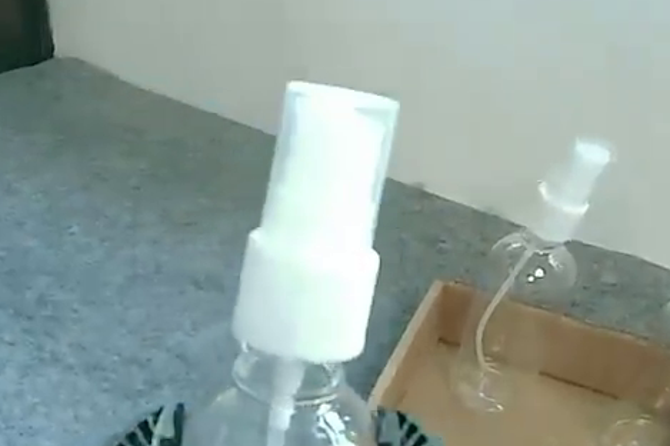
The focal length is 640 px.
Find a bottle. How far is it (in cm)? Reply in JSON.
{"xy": [532, 268], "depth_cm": 28.9}
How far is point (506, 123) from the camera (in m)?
0.463
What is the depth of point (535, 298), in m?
0.294
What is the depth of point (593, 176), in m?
0.252
